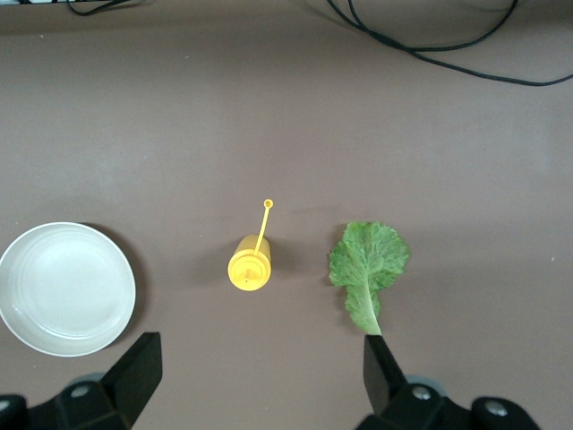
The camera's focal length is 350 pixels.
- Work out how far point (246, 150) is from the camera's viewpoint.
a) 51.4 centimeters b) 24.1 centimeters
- a
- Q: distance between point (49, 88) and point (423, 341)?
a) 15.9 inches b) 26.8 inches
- b
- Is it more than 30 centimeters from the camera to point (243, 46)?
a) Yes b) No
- a
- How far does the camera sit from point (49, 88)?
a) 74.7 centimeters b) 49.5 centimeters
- b
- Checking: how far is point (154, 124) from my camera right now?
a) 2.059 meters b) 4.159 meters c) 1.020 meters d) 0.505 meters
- d
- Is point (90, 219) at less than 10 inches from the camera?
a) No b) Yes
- a
